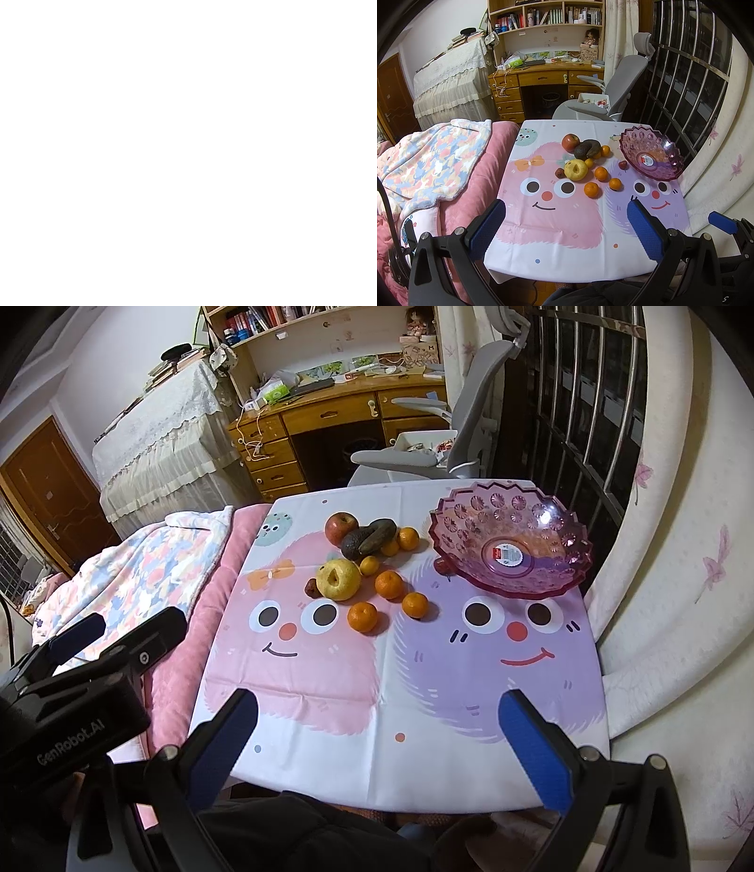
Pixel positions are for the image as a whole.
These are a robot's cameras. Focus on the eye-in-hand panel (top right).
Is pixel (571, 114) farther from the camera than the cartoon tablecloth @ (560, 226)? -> yes
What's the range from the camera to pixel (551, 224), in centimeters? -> 37.9 centimeters or so.
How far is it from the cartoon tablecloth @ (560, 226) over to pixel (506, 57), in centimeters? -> About 192.7 centimeters, straight-line.
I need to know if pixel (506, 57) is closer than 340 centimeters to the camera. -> yes
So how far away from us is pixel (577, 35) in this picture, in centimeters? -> Roughly 123.1 centimeters.
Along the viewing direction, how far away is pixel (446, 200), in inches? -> It's roughly 20.7 inches from the lens.
